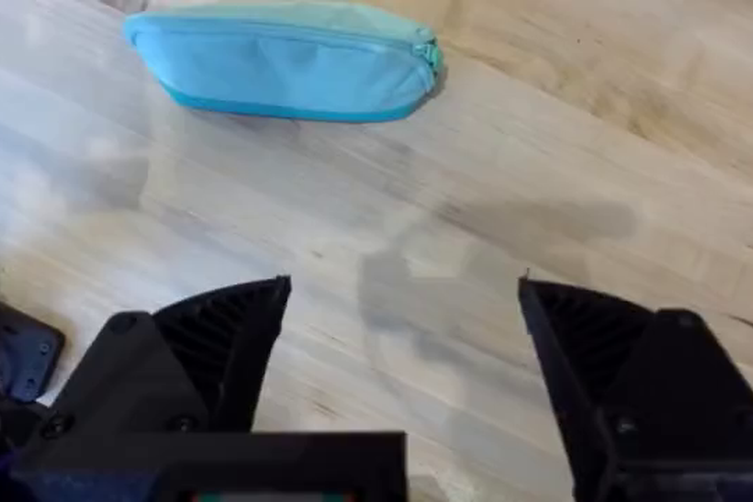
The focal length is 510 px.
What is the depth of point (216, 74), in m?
0.394
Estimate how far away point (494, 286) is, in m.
0.449
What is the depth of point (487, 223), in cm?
44.6
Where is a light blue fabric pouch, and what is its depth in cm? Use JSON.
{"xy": [296, 60], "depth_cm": 37.1}
